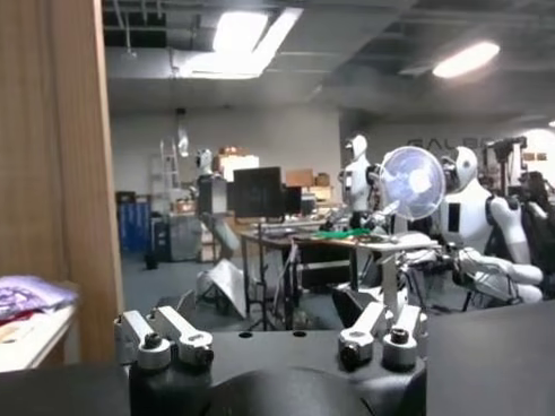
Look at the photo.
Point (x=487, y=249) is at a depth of 204.0 centimeters.
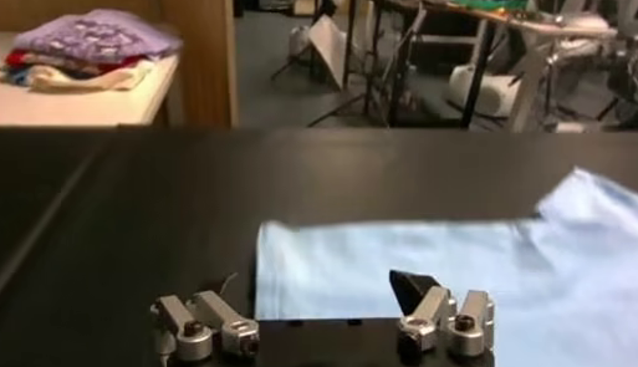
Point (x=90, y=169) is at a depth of 47.2 centimeters.
